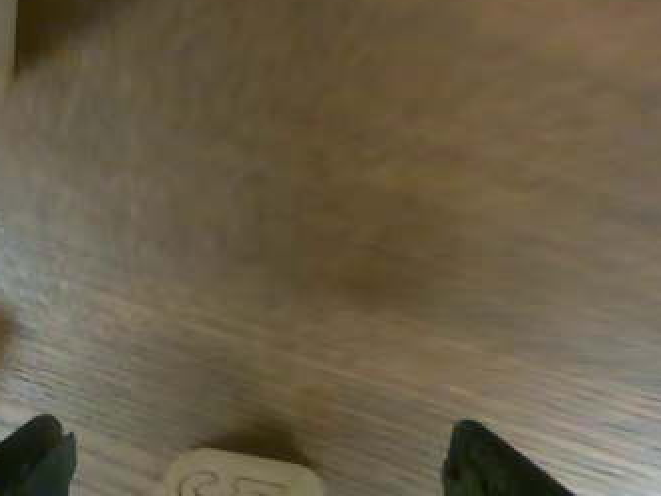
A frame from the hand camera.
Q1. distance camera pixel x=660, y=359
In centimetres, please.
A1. 12.8 cm

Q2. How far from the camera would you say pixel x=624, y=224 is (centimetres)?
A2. 12.5 cm

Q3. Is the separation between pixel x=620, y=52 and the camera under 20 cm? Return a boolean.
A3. True

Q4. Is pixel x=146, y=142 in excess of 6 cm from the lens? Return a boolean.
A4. True

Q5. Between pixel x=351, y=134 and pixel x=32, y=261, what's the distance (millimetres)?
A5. 75 mm

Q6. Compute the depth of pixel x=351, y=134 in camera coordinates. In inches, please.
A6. 5.0 in

